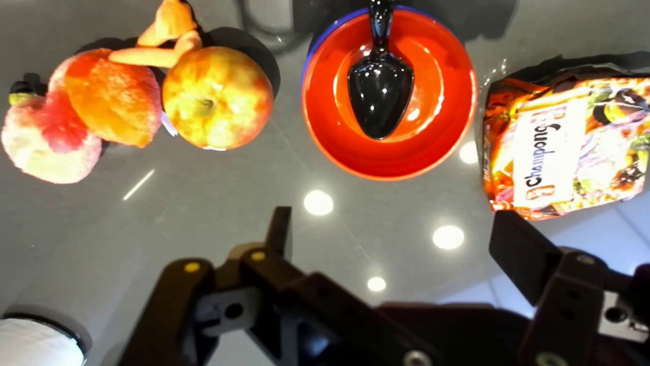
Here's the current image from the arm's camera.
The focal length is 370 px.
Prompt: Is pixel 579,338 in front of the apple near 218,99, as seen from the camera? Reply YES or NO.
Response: YES

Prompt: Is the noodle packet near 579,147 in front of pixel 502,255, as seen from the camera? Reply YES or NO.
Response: NO

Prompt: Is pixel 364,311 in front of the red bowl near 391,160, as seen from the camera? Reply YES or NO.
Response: YES

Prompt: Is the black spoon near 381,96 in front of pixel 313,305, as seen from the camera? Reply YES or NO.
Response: NO

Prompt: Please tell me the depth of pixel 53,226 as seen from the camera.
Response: Looks like 49.5cm.

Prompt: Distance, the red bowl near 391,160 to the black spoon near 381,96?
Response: Looks like 6.1cm.

